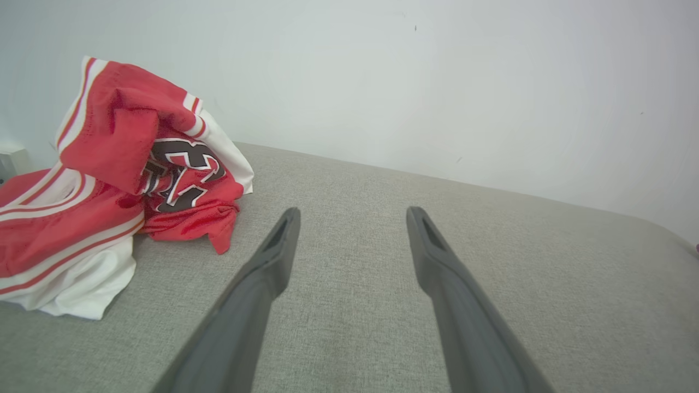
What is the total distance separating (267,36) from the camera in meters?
0.54

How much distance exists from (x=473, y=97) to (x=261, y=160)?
1.542ft

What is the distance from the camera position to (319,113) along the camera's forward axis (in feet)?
1.99

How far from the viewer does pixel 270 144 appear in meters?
0.65

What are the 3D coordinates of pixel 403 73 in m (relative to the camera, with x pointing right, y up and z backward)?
(0.112, 0.288, -0.559)

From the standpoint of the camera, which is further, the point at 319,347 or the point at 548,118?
the point at 548,118

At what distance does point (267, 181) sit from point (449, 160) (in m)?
0.46

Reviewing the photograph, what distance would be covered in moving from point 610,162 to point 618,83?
18.8cm

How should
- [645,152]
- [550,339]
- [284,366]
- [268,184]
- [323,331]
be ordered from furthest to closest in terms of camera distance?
[645,152], [268,184], [550,339], [323,331], [284,366]

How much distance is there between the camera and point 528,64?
53.9cm

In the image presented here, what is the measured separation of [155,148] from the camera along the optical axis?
0.22m

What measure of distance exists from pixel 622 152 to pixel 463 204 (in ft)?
1.82

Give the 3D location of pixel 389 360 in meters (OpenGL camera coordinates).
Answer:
(0.028, -0.109, -0.190)

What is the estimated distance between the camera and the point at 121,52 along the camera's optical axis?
55.4 cm

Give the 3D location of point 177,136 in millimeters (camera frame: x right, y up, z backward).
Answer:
(-151, 64, -227)

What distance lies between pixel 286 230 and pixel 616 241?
1.710 feet

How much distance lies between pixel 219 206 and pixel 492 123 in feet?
1.98

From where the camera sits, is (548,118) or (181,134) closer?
(181,134)

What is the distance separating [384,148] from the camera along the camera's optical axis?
63.9cm

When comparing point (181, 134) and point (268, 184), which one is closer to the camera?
point (181, 134)

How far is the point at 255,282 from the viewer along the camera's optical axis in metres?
0.07

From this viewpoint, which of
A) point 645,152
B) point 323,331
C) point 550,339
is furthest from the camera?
point 645,152

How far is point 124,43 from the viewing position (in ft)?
1.79
